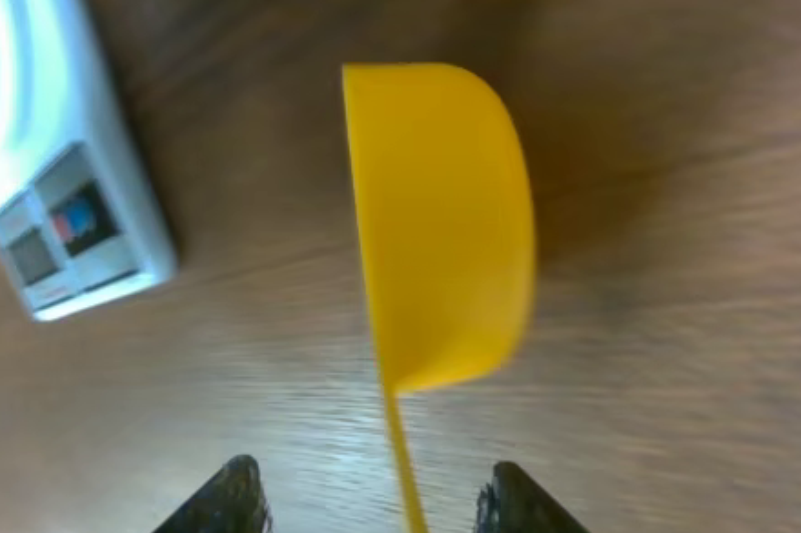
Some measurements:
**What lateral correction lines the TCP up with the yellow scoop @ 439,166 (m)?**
right by 0.010 meters

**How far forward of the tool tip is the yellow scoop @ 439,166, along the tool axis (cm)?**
2.9 centimeters

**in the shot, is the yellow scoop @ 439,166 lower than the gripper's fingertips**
no

